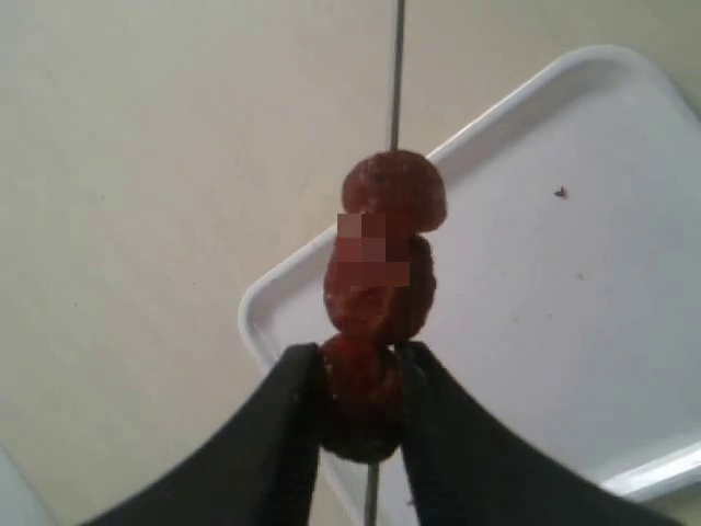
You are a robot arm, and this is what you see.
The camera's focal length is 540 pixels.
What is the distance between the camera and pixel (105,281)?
377 mm

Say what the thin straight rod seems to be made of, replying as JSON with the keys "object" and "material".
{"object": "thin straight rod", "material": "metal"}

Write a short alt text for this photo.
Dark gripper fingers hold the lowest of three reddish-brown pieces threaded on a thin rod, above a white tray.

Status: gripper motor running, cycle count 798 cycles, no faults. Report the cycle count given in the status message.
798 cycles

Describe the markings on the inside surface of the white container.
It is mostly plain and smooth, with a few small dark specks scattered on it.

